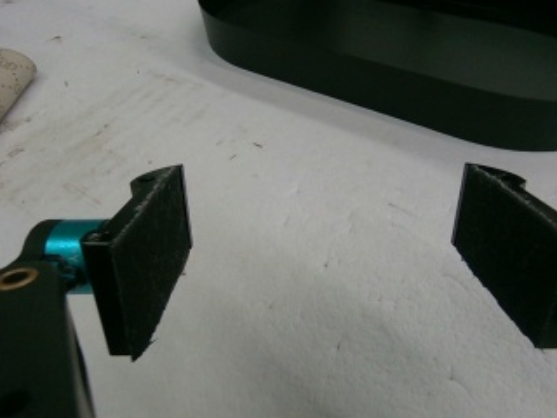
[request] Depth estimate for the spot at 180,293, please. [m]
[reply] 0.150 m
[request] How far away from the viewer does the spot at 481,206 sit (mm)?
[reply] 93 mm
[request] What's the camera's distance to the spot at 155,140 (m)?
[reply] 0.214 m
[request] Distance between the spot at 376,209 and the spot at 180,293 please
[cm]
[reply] 9.0 cm
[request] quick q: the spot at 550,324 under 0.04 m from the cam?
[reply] no
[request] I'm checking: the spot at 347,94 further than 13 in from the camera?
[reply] no
